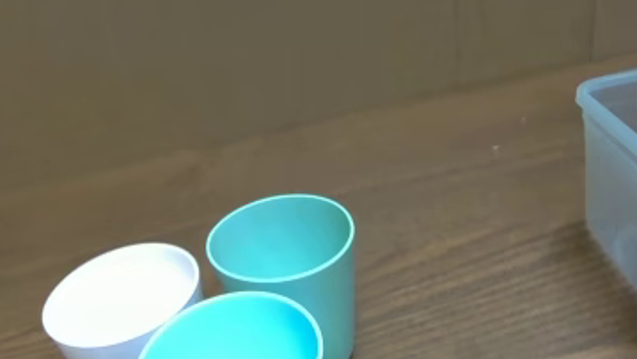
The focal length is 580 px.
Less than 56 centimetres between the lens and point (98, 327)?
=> yes
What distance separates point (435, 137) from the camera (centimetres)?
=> Along the camera's viewing axis, point (435, 137) is 54.3 centimetres out.
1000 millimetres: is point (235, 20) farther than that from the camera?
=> no
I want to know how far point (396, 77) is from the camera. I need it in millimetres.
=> From the lens, point (396, 77) is about 611 millimetres away.
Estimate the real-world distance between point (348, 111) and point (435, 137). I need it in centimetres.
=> The estimated distance from point (435, 137) to point (348, 111) is 11.4 centimetres.
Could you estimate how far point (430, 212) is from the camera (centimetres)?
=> Relative to the camera, point (430, 212) sits at a depth of 43.8 centimetres.
